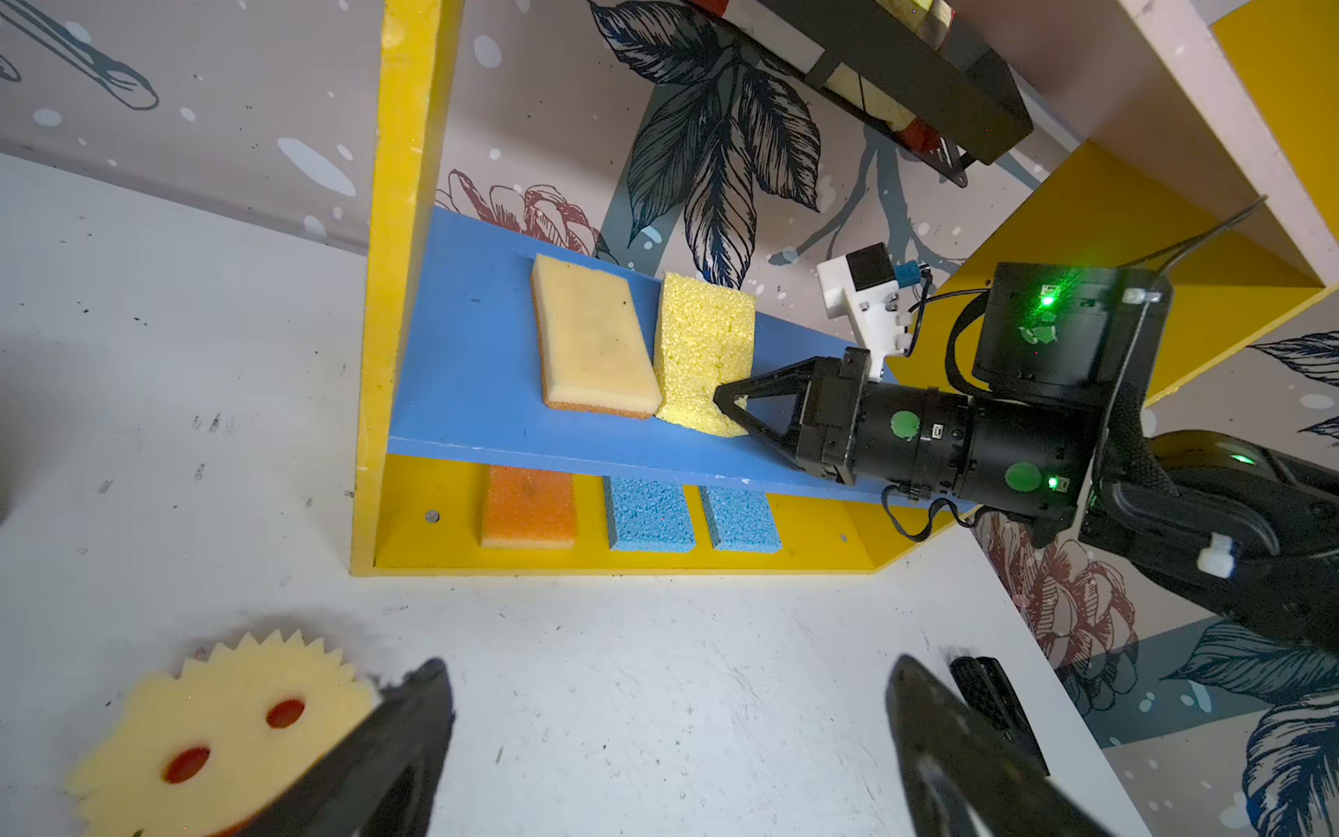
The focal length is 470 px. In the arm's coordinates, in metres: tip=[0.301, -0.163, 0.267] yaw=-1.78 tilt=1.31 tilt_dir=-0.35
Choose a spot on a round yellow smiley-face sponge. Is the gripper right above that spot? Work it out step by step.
Round yellow smiley-face sponge: pixel (239, 681)
Spot straight below the gripper: below the picture
Offset right in the picture ≈ -0.116 m
Offset up in the picture ≈ 0.050 m
Picture right, in the arm's axes = (cos(yaw), sin(yaw)) = (cos(-1.78), sin(-1.78)) = (-0.208, -0.978)
Picture up, in the arm's axes = (-sin(yaw), cos(yaw)) = (0.978, -0.208)
Move = offset right × picture right + offset up × picture up = -0.116 × (-0.208, -0.978) + 0.050 × (0.978, -0.208) = (0.073, 0.103) m
Target = tip + move = (0.301, -0.163) + (0.073, 0.103) = (0.374, -0.060) m
Length of the move = √(0.073² + 0.103²) = 0.126 m
Lined up (within 0.02 m)? 0.126 ≥ 0.02, so no
